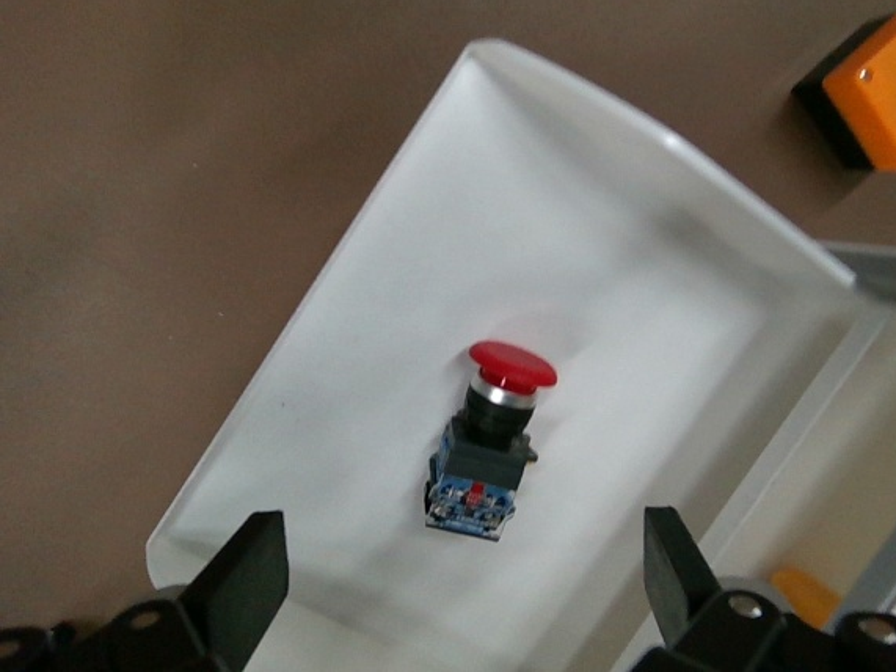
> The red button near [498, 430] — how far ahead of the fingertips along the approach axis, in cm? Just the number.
9.2
